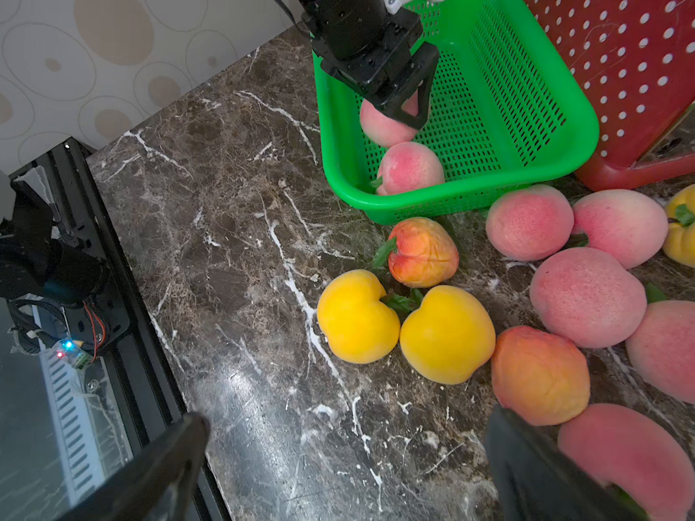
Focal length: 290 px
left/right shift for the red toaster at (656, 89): Right 26 cm
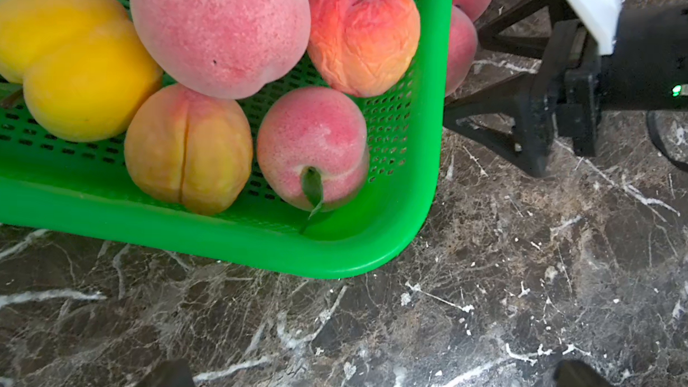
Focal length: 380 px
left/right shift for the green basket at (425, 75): Right 3 cm
